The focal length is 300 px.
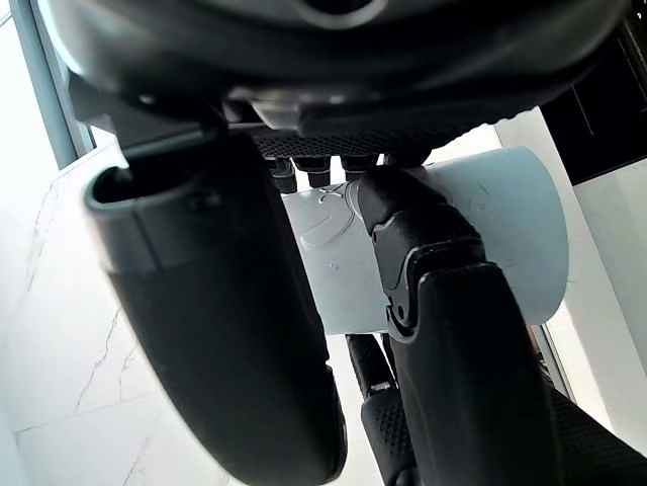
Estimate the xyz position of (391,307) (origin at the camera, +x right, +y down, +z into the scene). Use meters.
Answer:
(0.015, 0.015, 0.076)

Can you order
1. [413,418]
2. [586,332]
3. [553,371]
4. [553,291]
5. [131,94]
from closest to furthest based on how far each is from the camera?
[131,94] < [413,418] < [553,291] < [586,332] < [553,371]

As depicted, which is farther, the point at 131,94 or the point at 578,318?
the point at 578,318

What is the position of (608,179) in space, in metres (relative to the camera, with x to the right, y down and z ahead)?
(0.263, -0.064, 0.289)

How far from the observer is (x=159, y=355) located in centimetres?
5.4

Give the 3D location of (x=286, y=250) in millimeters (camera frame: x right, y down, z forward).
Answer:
(-9, 1, 62)

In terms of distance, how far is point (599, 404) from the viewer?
0.270 m

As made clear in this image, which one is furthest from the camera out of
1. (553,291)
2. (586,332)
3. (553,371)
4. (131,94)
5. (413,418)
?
(553,371)

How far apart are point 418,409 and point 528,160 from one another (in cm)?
10.0

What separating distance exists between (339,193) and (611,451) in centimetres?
9.9

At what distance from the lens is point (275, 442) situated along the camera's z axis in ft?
0.208

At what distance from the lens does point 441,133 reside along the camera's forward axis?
0.070 meters

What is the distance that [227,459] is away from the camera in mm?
64

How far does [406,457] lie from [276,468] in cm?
6.7

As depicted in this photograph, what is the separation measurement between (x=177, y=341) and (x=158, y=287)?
11mm

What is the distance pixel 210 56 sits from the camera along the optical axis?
0.044m

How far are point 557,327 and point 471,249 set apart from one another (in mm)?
309

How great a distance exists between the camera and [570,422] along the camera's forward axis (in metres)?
0.069

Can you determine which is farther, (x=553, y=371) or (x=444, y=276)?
(x=553, y=371)

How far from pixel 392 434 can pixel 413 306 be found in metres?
0.082

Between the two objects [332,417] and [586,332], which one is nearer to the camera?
[332,417]

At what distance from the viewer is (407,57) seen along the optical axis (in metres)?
0.046

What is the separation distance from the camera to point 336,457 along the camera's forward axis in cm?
7.1
